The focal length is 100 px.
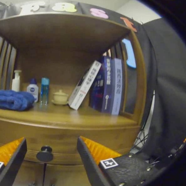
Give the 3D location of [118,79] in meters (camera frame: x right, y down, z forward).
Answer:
(0.106, -0.063, 0.408)

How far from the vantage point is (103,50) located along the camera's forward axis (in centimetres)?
56.7

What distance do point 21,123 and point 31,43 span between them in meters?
0.502

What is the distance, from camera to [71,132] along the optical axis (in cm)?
21.3

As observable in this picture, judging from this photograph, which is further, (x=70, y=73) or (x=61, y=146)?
(x=70, y=73)

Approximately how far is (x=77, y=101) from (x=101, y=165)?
35.2 cm

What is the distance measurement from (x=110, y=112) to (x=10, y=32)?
59.4 centimetres

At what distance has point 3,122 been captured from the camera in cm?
16.0

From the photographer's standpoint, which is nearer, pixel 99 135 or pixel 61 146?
pixel 61 146

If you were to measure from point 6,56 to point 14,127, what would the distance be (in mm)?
445

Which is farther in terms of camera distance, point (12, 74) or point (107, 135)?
point (12, 74)

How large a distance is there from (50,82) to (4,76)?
26.3cm

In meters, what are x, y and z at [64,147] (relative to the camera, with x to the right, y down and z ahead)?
(-0.058, 0.148, 0.205)

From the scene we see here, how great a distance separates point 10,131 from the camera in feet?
0.537

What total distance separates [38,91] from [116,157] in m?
0.495

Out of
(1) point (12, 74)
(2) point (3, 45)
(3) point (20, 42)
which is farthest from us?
(1) point (12, 74)

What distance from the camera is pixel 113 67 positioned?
41.9cm

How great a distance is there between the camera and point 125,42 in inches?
15.37

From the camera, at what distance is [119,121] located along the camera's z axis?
0.300 metres

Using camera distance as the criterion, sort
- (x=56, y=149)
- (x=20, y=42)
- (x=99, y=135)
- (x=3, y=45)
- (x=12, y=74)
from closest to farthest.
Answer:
(x=56, y=149) → (x=99, y=135) → (x=3, y=45) → (x=20, y=42) → (x=12, y=74)

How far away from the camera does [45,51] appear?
0.532 m

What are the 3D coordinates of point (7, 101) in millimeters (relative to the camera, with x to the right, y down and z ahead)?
(-245, 25, 220)

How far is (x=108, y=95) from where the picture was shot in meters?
0.422
